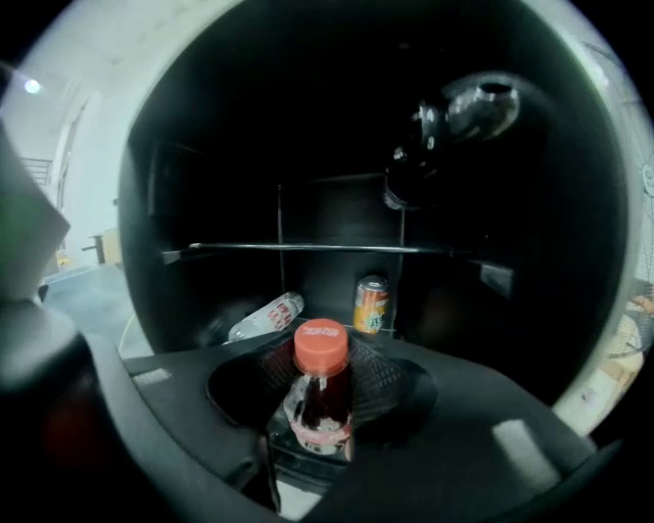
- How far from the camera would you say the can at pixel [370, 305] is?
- 26.9cm
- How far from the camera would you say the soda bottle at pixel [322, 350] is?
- 7.5cm
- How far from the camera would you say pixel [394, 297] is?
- 30.9cm
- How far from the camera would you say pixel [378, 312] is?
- 27.0cm
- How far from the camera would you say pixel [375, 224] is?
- 29.8cm
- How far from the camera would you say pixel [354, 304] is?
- 34.0cm
